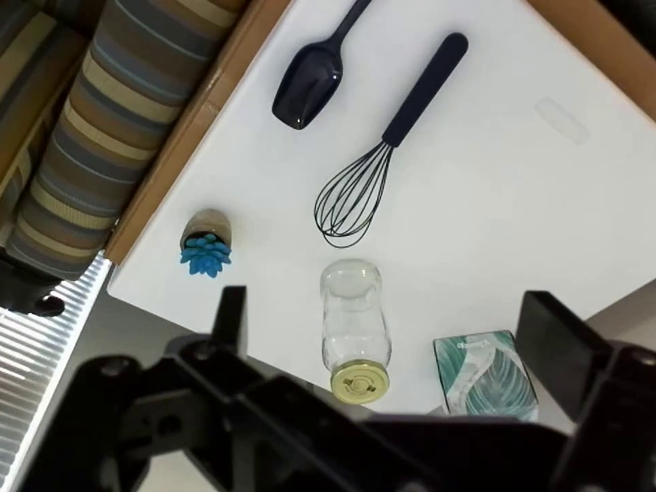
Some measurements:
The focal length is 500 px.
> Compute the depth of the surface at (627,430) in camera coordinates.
8.9 centimetres
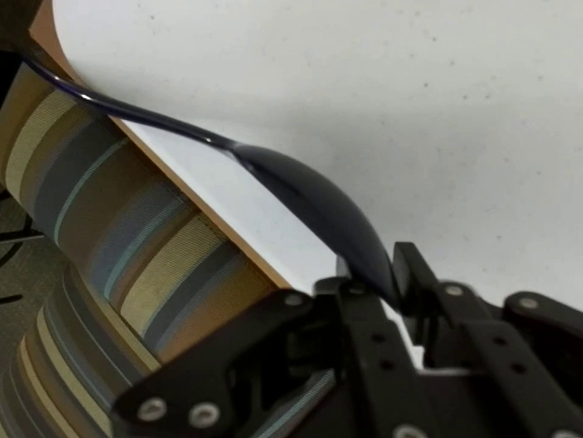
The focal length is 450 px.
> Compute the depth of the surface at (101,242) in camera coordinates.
30.0 centimetres
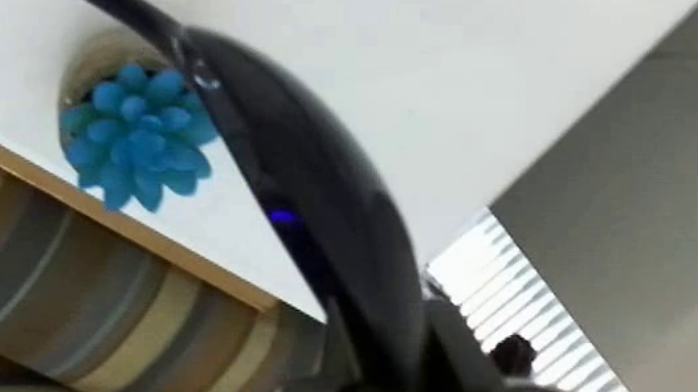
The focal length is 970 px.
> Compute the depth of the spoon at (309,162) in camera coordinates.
14.9 centimetres
